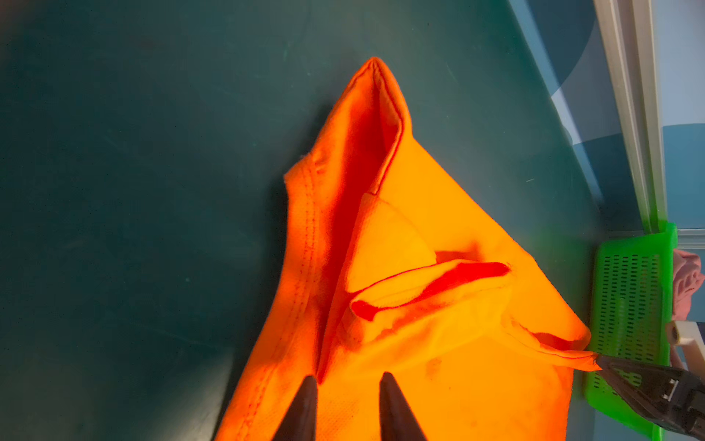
the cloth located at <412, 291> offset left or right of the gripper (cm; use signs: + is right):
+4.0
gripper approach offset of the cloth located at <412, 291> (cm):
5.4
